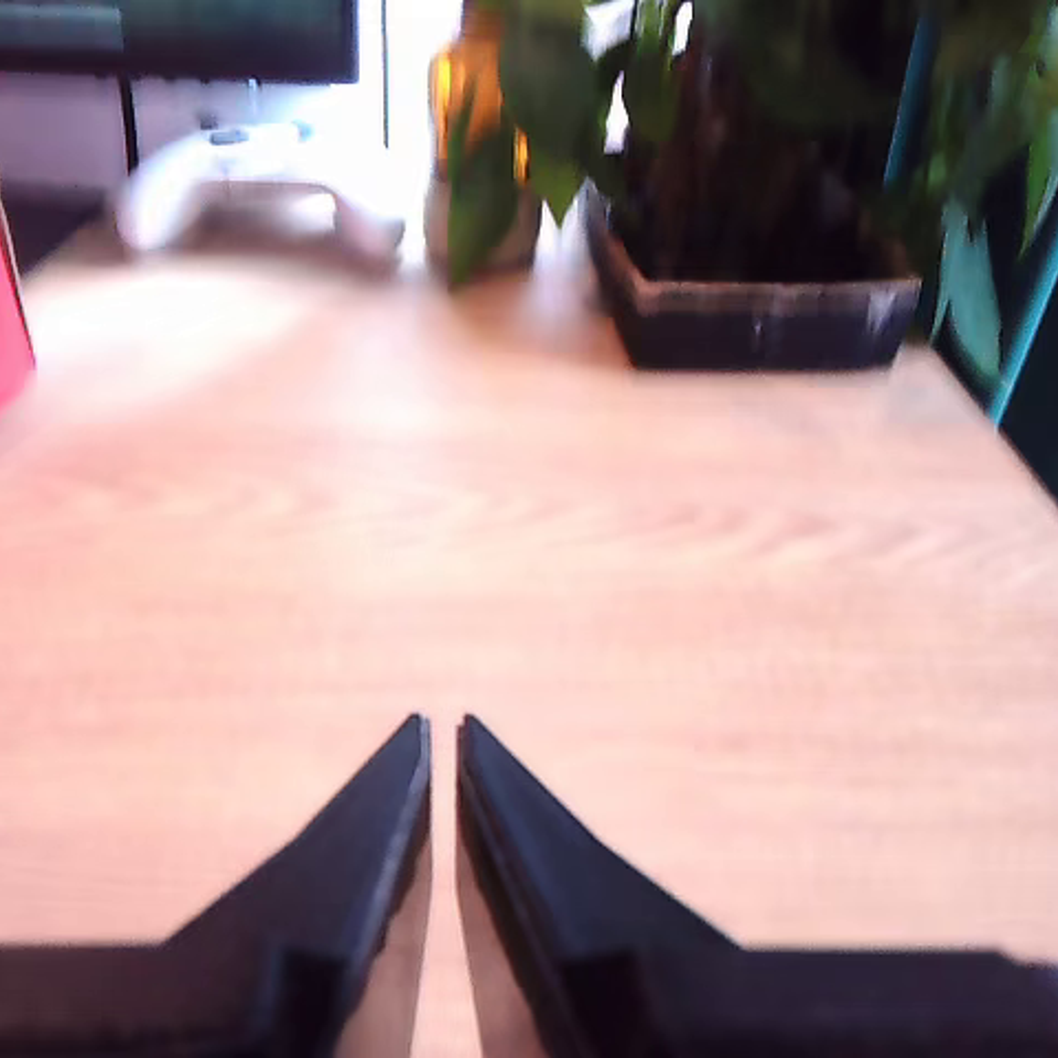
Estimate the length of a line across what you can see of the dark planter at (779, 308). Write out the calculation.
True size ≈ 13.5 cm
Endpoints: (599, 273), (904, 333)
Size in pixels = √((904 - 599)² + (333 - 273)²) = 311 px
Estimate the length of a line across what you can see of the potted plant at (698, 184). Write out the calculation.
True size ≈ 25.5 cm
Endpoints: (452, 184), (1054, 184)
Size in pixels = 1054 - 452 = 602 px
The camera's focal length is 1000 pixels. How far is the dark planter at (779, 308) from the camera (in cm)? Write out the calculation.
Distance from the camera = focal length · true size / size in pixels = 1000 · 13.5 / 311 = 43.4 cm
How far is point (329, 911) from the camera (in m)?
0.083
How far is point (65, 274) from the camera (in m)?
0.523
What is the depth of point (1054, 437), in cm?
61.6
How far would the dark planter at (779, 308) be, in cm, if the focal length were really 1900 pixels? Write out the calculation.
Distance from the camera = focal length · true size / size in pixels = 1900 · 13.5 / 311 = 82.5 cm
